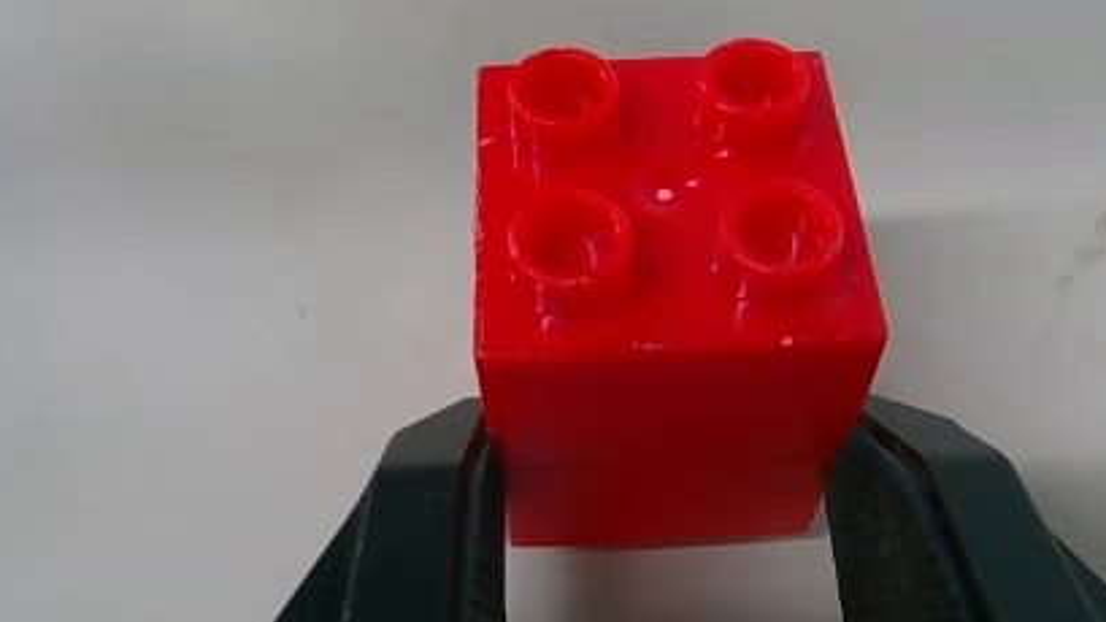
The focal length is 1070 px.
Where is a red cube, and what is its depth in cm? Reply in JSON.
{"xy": [680, 331], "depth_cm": 7.7}
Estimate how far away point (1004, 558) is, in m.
0.07
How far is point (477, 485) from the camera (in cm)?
7.8
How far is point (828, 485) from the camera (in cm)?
9.2
